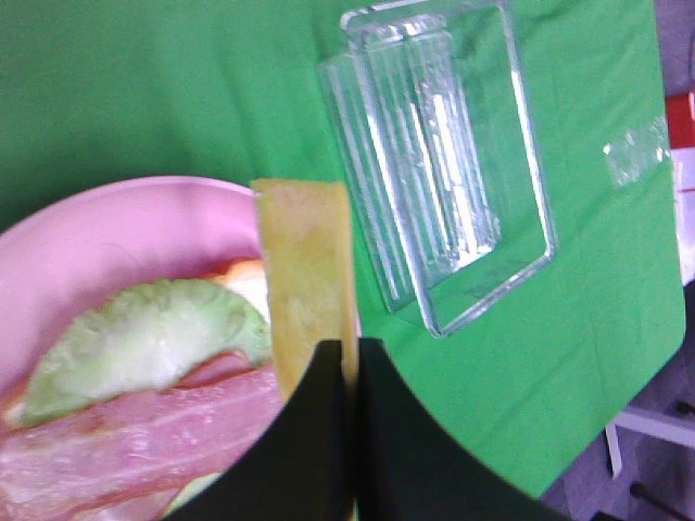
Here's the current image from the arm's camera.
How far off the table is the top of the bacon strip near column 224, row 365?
34 mm
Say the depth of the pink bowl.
232 mm
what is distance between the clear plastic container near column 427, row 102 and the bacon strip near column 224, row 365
224 mm
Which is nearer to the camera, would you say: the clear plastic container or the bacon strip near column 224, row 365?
The bacon strip
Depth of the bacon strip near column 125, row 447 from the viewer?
229 mm
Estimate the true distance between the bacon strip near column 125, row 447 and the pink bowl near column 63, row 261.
84 mm
